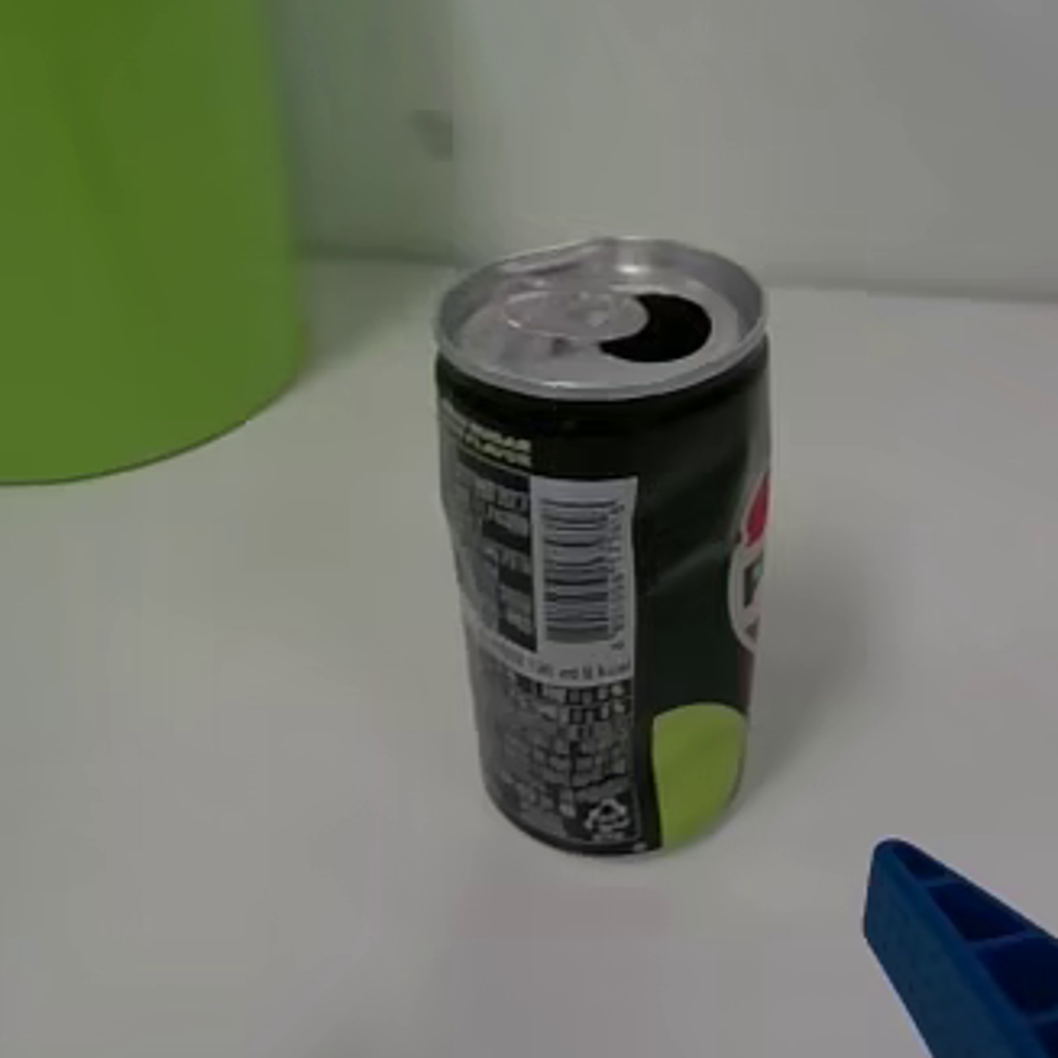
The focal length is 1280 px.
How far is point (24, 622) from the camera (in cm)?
32.6
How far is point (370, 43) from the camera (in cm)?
44.0
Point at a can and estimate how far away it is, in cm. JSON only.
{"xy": [603, 454], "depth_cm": 18.9}
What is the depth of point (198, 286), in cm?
36.9
